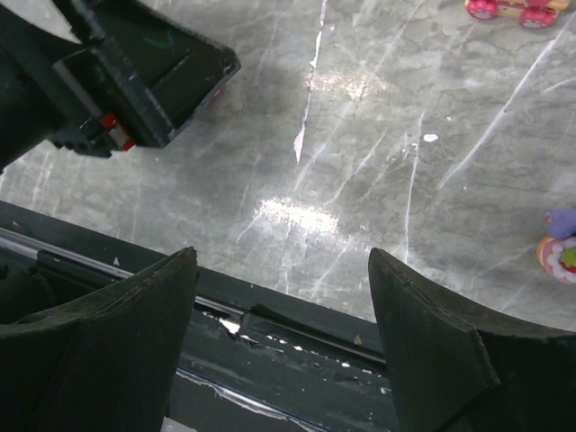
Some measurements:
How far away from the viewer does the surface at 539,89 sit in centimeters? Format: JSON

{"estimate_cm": 20.0}

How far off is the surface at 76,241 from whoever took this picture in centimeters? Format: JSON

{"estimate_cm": 35.1}

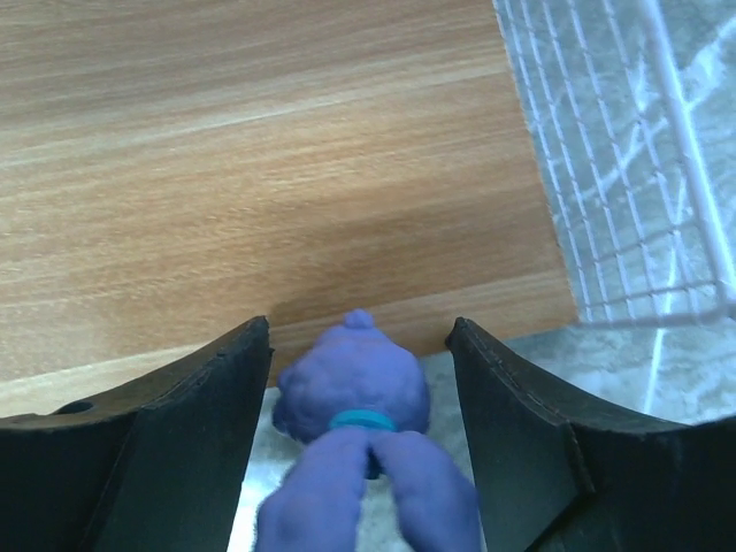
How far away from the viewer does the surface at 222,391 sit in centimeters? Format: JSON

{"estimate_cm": 10.6}

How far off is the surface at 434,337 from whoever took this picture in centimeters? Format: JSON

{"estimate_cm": 15.3}

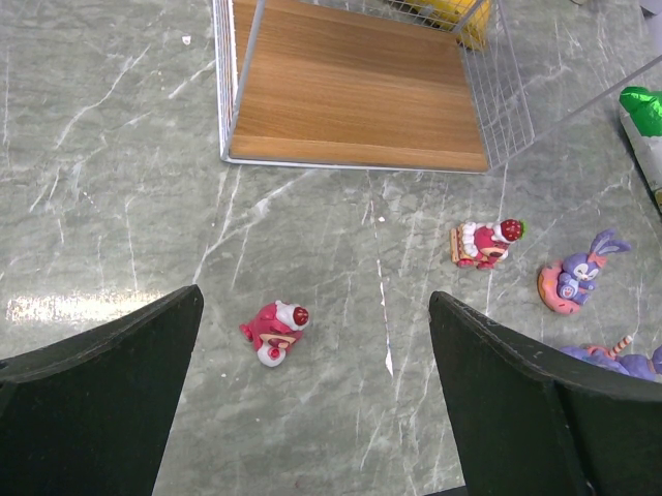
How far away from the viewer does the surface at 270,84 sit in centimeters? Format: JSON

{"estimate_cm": 39.2}

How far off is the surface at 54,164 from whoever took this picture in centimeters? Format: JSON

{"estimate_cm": 31.8}

